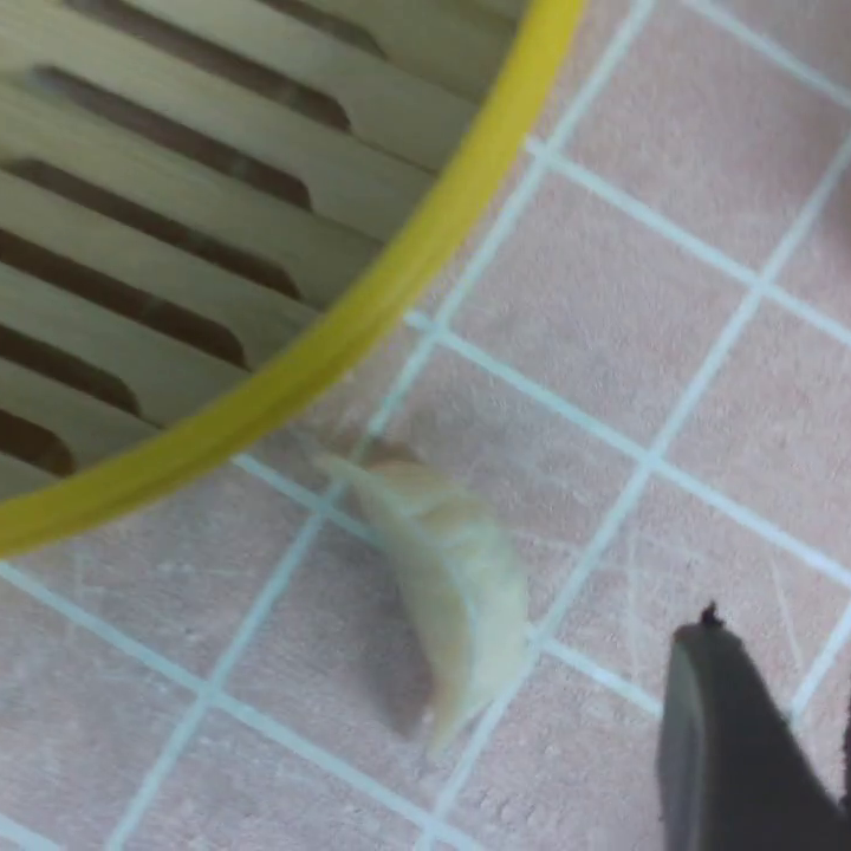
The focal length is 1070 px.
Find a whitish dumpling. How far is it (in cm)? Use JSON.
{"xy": [465, 589], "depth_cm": 20.4}
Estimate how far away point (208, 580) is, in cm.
20.1
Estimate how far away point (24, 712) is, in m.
0.200
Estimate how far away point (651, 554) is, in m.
0.205
